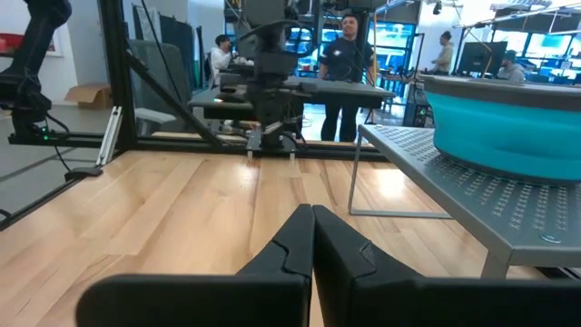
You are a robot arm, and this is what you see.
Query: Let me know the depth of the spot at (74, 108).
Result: 385.9 centimetres, roughly.
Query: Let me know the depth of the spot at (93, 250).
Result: 37.3 centimetres, roughly.
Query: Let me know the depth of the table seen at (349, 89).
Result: 113.1 centimetres, roughly.
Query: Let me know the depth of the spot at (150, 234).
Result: 41.3 centimetres, roughly.
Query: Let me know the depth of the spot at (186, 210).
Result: 48.4 centimetres, roughly.
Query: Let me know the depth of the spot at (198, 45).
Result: 526.6 centimetres, roughly.
